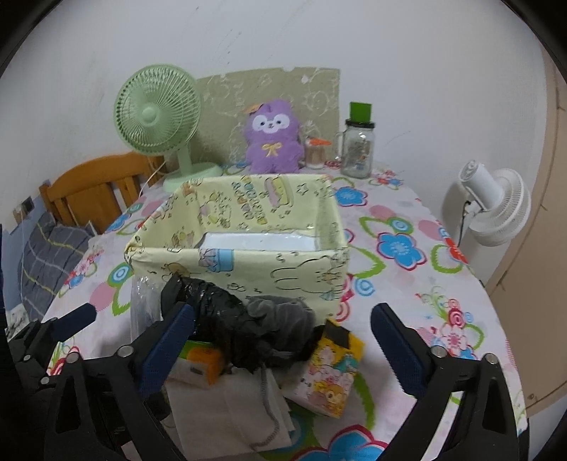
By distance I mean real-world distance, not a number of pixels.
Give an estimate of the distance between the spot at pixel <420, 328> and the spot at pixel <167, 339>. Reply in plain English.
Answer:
Straight-line distance, the spot at pixel <420, 328> to the spot at pixel <167, 339>: 0.233 m.
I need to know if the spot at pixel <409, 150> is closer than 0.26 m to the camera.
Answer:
no
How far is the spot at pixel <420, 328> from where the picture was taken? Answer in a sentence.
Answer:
The spot at pixel <420, 328> is at a depth of 0.188 m.
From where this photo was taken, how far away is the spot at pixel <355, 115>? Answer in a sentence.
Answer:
In this image, the depth of the spot at pixel <355, 115> is roughly 0.410 m.
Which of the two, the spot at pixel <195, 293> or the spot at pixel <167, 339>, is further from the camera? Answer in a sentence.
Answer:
In this photo, of the spot at pixel <195, 293> and the spot at pixel <167, 339>, the more distant one is the spot at pixel <195, 293>.
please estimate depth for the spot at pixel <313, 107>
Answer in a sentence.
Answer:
The spot at pixel <313, 107> lies at roughly 0.515 m from the camera.
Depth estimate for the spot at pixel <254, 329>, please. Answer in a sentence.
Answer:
Relative to the camera, the spot at pixel <254, 329> sits at a depth of 0.133 m.
